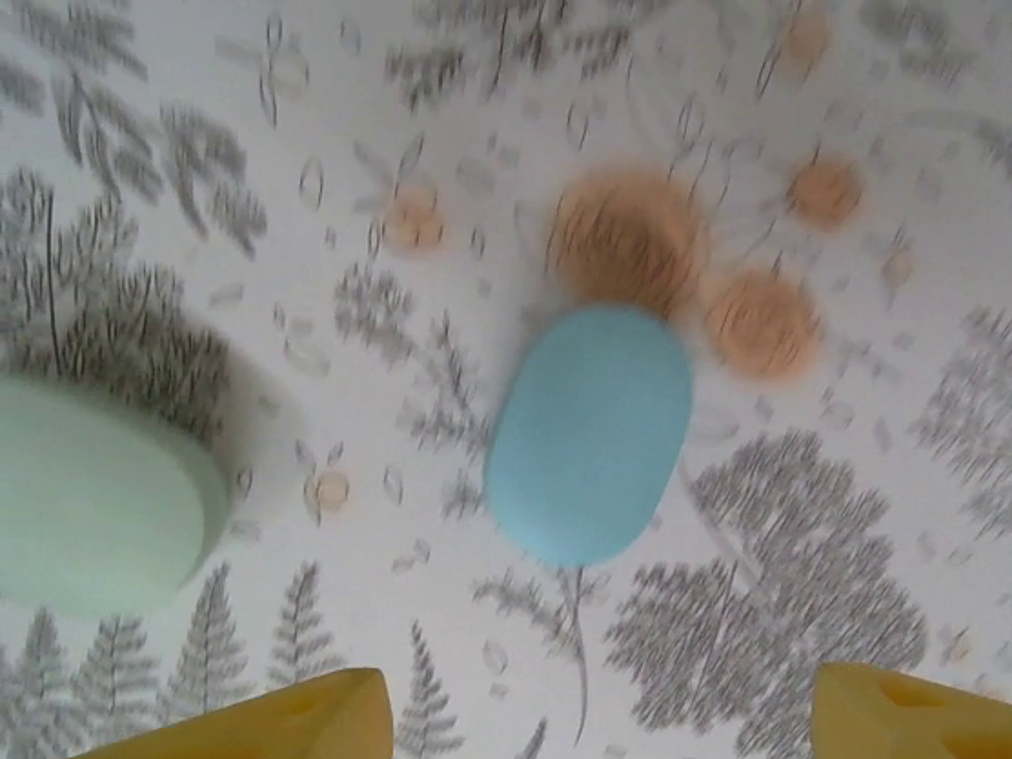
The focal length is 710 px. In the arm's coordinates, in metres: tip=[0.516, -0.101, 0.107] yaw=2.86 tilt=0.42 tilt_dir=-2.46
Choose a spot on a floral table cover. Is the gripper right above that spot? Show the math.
Floral table cover: pixel (936, 508)
Going straight down, the gripper lands at: (516, 548)
Offset right in the image ≈ 0.124 m
Offset up in the image ≈ 0.000 m
Image right, in the arm's axes = (cos(yaw), sin(yaw)) = (cos(2.86), sin(2.86)) = (-0.961, 0.278)
Image up, in the arm's axes = (-sin(yaw), cos(yaw)) = (-0.278, -0.961)
Move = offset right × image right + offset up × image up = 0.124 × (-0.961, 0.278) + 0.000 × (-0.278, -0.961) = (-0.119, 0.034) m
Target = tip + move = (0.516, -0.101) + (-0.119, 0.034) = (0.397, -0.067) m
Distance to move = √((-0.119)² + 0.034²) = 0.124 m
Lined up (within 0.02 m)? 0.124 ≥ 0.02, so no
